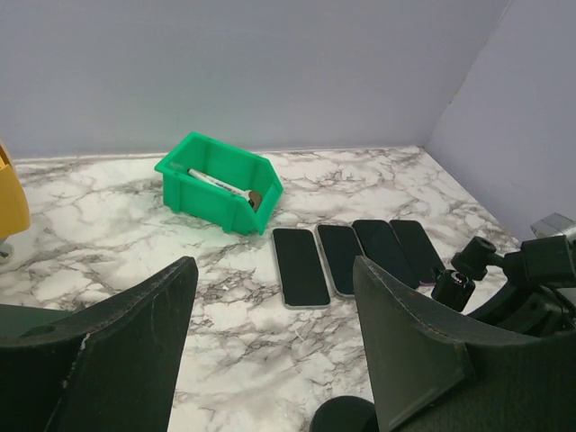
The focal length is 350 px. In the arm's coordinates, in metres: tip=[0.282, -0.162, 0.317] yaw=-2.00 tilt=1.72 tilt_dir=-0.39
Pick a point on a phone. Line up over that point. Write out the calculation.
Phone: pixel (302, 281)
Going straight down, the gripper lands: below the image
Gap right in the image ≈ 0.096 m
Gap up in the image ≈ 0.234 m
Image right, in the arm's axes = (cos(yaw), sin(yaw)) = (cos(-2.00), sin(-2.00)) = (-0.416, -0.909)
Image up, in the arm's axes = (-sin(yaw), cos(yaw)) = (0.909, -0.416)
Move = gap right * image right + gap up * image up = 0.096 * (-0.416, -0.909) + 0.234 * (0.909, -0.416) = (0.173, -0.185) m
Target = tip + move = (0.282, -0.162) + (0.173, -0.185) = (0.455, -0.347) m
Distance to move = sqrt(0.173^2 + (-0.185)^2) = 0.253 m
Lined up before moving (within 0.02 m)? 0.253 >= 0.02, so no
